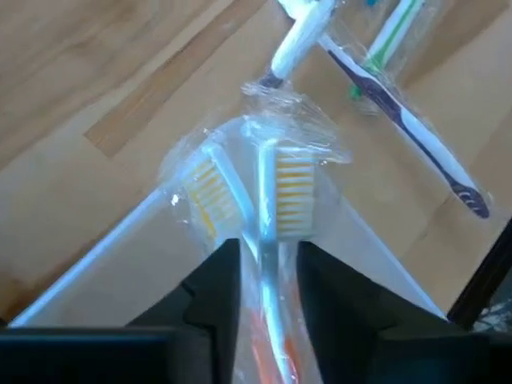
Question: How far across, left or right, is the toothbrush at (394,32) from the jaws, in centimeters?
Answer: right 8.8cm

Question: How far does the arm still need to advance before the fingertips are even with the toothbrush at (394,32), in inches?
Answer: 5.4in

